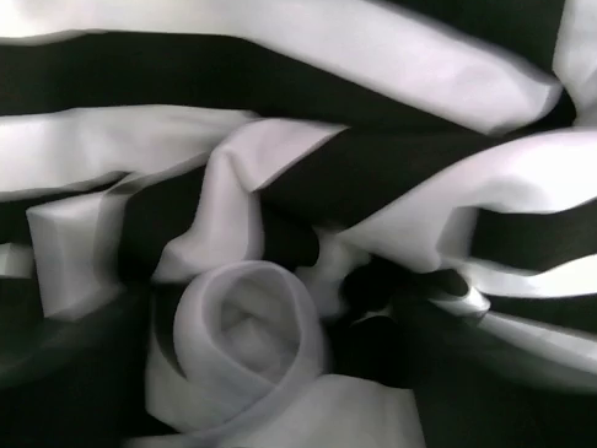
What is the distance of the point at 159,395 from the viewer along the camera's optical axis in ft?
0.363

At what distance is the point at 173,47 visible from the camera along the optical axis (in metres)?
0.117

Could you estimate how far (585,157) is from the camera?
0.330 feet

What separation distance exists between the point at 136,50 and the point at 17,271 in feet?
0.213

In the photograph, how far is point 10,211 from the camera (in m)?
0.120

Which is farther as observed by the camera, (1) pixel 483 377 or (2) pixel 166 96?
(2) pixel 166 96

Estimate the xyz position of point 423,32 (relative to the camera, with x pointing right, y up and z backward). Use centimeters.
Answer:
(3.0, 4.6, -11.5)

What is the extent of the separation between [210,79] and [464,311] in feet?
0.275

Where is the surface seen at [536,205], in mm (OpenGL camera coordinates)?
(50, 4, -102)

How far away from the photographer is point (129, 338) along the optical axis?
4.04 inches

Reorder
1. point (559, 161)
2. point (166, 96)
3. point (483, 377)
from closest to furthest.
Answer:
point (483, 377) → point (559, 161) → point (166, 96)

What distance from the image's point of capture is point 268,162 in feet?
0.366

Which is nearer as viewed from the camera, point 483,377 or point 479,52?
point 483,377

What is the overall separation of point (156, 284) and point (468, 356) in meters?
0.074

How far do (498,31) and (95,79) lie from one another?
3.95 inches

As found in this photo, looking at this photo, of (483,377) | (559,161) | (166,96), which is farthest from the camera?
(166,96)

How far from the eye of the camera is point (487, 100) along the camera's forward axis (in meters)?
0.119

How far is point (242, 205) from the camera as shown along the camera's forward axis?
0.113 metres

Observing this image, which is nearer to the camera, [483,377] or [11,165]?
[483,377]

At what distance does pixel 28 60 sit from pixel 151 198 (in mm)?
45

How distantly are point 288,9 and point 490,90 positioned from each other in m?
0.053

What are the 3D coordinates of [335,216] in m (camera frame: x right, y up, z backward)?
(0.008, 0.002, -0.110)

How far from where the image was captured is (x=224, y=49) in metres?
0.117
